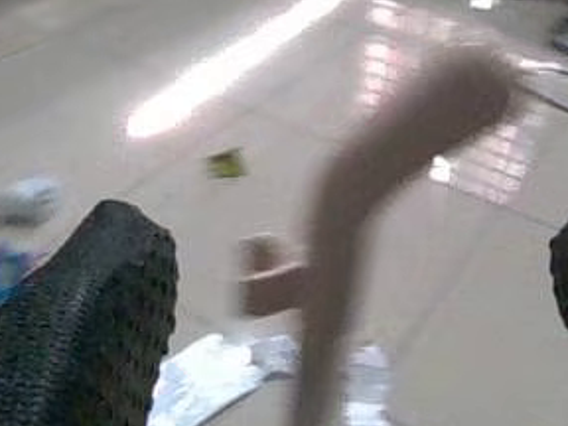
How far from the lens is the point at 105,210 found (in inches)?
4.07

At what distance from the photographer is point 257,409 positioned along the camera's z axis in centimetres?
99.7

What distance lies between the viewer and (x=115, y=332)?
78 millimetres

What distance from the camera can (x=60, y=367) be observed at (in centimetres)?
6.8

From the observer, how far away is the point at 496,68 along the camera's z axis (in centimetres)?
18.3

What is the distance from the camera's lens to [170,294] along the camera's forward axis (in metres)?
0.099

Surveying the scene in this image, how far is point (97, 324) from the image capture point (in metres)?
0.075

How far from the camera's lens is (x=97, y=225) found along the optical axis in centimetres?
9.8

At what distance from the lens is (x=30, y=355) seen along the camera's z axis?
68mm

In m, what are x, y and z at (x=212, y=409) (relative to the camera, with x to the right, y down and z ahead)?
(-0.087, 0.238, 0.989)
